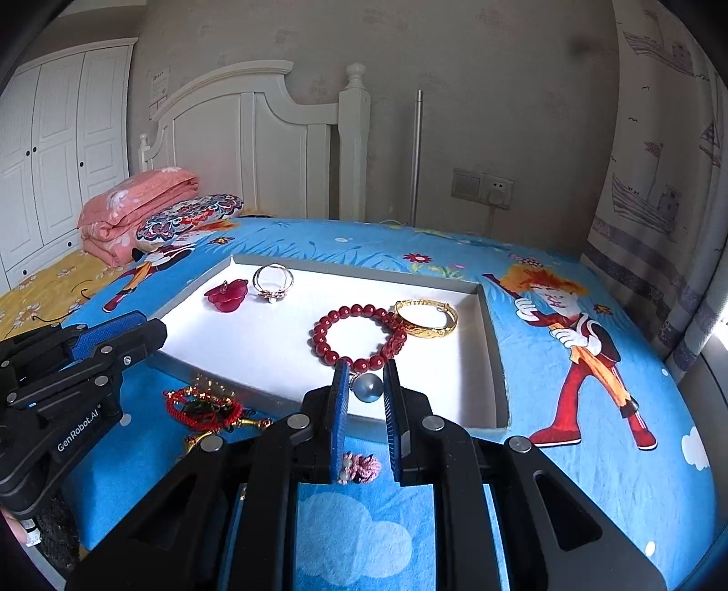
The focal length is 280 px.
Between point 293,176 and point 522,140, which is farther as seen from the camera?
point 293,176

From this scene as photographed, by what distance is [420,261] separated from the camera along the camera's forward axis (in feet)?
1.28

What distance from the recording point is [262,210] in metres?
0.99

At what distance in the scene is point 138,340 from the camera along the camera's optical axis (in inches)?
4.56

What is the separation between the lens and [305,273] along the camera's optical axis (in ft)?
1.00

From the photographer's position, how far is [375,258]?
39.2 centimetres

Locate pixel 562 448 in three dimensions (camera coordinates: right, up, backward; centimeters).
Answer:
(14.0, -10.5, -14.3)

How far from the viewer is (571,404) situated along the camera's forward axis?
175 mm

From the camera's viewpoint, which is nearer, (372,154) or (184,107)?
(372,154)

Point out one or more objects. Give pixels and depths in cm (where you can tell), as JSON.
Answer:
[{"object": "gold bangle", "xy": [428, 318]}, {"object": "gold ring", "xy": [273, 282]}, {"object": "blue-grey pearl", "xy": [367, 388], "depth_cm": 11.4}, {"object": "grey-and-pink charm", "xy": [362, 468], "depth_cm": 13.4}, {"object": "red cord ornament", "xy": [203, 407]}, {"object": "grey tray", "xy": [492, 346], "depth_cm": 20.2}]

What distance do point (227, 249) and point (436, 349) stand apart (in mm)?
358

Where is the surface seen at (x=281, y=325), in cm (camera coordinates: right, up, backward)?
(-7.9, -2.3, -25.3)

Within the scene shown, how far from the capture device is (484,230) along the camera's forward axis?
759 mm

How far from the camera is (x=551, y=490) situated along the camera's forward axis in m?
0.04

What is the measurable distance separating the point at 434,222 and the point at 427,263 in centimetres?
48.3

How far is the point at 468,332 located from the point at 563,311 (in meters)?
0.16

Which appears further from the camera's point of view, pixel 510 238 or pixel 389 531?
pixel 510 238

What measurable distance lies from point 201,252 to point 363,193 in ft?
1.84
